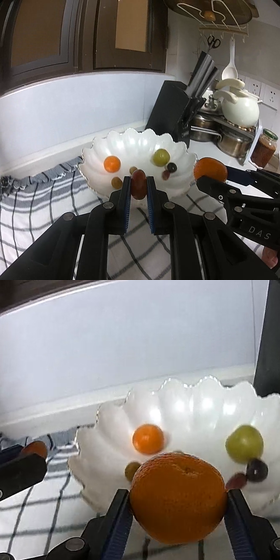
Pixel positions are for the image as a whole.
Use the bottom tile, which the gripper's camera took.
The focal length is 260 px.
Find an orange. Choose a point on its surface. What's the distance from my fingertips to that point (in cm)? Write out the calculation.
Where the fingertips would meet: pixel (180, 496), depth ≈ 12.9 cm
Orange: pixel (178, 498), depth ≈ 10.6 cm
Ahead = object depth − fingertip depth = 10.6 − 12.9 = -2.3 cm
Right of the fingertips ≈ -0.1 cm
Down from the fingertips ≈ -0.6 cm
Total distance = √(ahead² + right² + down²) = √((-2.3)² + (-0.1)² + (-0.6)²) = 2.4 cm
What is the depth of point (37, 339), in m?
0.386
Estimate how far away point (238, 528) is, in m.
0.094
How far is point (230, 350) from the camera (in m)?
0.459
